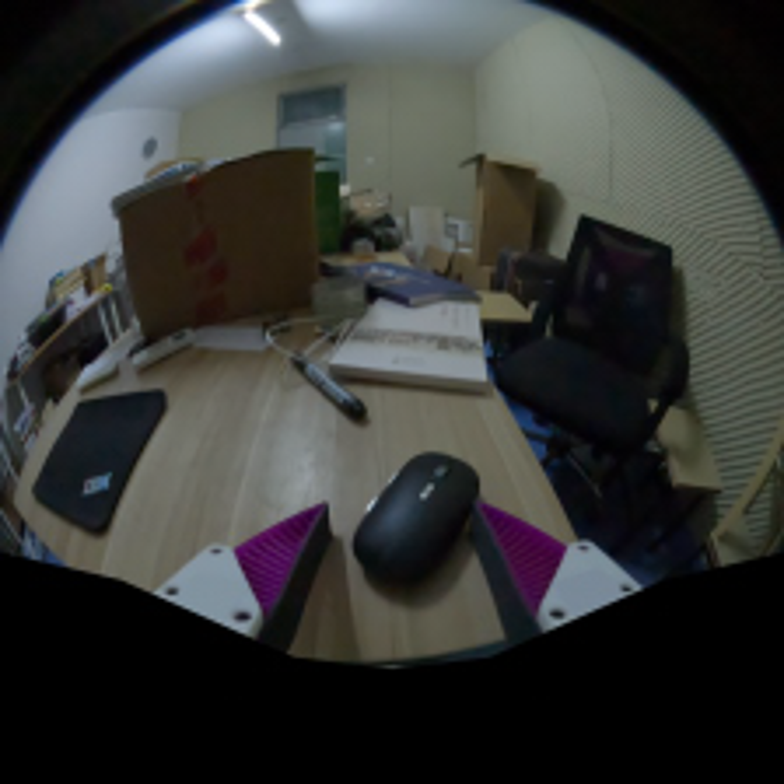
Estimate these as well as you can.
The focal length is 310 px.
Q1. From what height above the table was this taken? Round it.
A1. 19 centimeters

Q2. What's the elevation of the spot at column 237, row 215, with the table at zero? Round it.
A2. 20 centimeters

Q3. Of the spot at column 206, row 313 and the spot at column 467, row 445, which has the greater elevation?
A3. the spot at column 206, row 313

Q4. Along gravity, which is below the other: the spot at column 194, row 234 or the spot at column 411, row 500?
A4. the spot at column 411, row 500

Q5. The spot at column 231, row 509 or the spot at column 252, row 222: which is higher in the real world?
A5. the spot at column 252, row 222

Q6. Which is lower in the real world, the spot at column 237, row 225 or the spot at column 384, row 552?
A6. the spot at column 384, row 552

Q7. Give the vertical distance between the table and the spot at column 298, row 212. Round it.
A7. 18 centimeters

